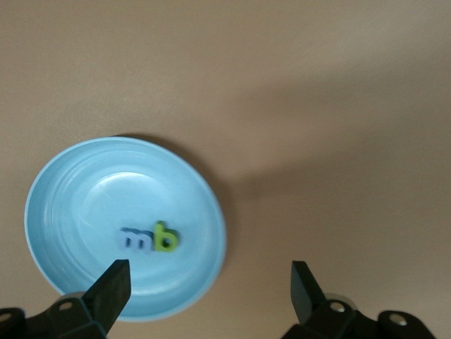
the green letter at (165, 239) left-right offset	Left by 0.06 m.
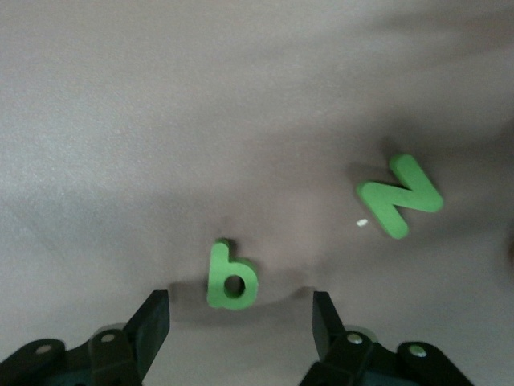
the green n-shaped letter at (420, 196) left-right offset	Right by 0.09 m.
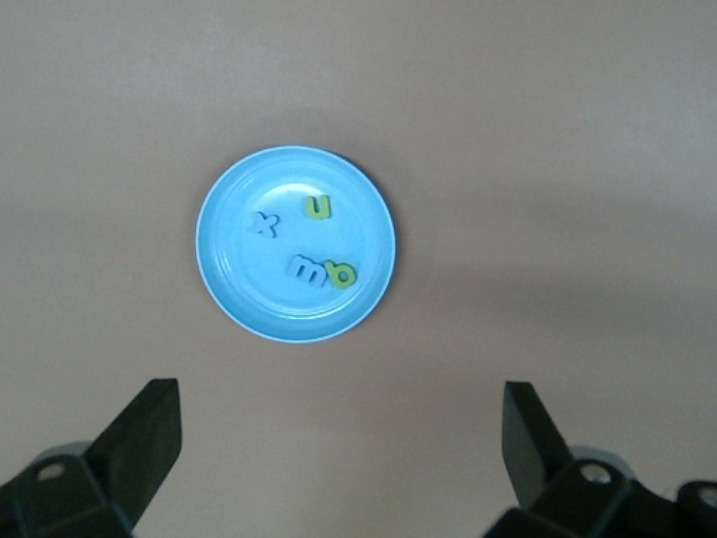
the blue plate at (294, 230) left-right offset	Left by 0.07 m.
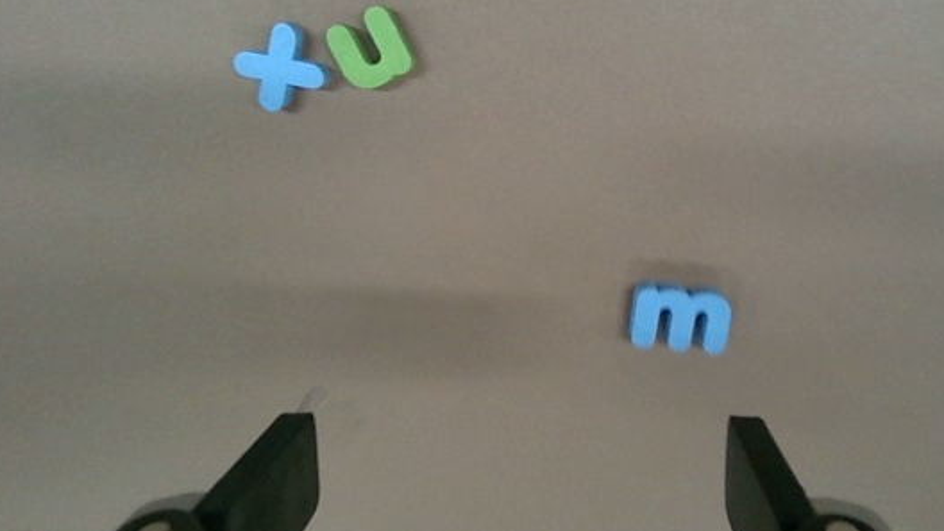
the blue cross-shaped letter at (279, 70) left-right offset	Left by 0.09 m.
